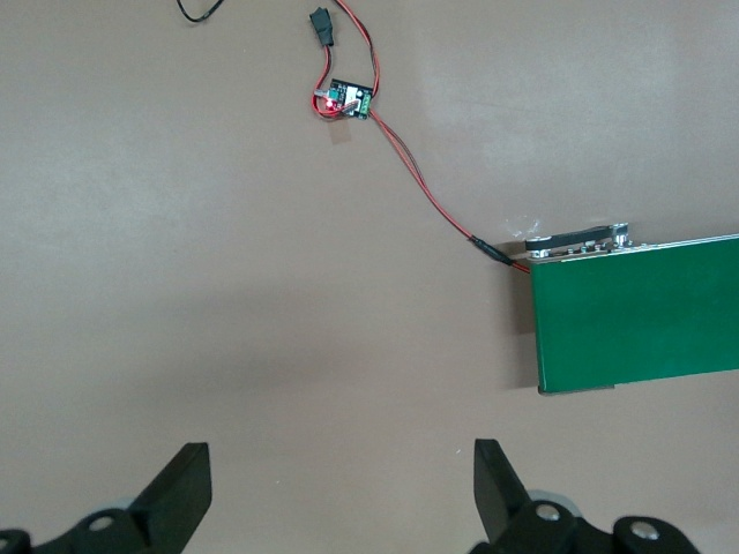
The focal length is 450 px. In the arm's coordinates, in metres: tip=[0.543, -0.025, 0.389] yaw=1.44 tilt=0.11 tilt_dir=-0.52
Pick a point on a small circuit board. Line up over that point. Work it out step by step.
Small circuit board: at (344, 92)
Going straight down, the gripper lands at: (378, 270)
Error right in the image ~ -0.033 m
Error up in the image ~ 0.207 m
Image right, in the arm's axes = (cos(yaw), sin(yaw)) = (cos(1.44), sin(1.44)) = (0.130, 0.991)
Image up, in the arm's axes = (-sin(yaw), cos(yaw)) = (-0.991, 0.130)
Move = error right * image right + error up * image up = -0.033 * (0.130, 0.991) + 0.207 * (-0.991, 0.130) = (-0.209, -0.006) m
Goal = tip + move = (0.543, -0.025) + (-0.209, -0.006) = (0.334, -0.031) m
Distance to move = sqrt((-0.209)**2 + (-0.006)**2) = 0.209 m
Already lined up (within 0.02 m)? 0.209 >= 0.02, so no
